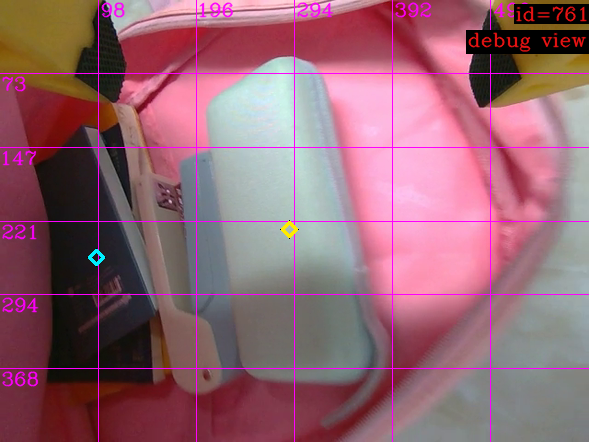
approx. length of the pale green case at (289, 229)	17 cm.
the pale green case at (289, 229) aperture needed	7 cm.
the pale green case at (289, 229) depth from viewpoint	19 cm.
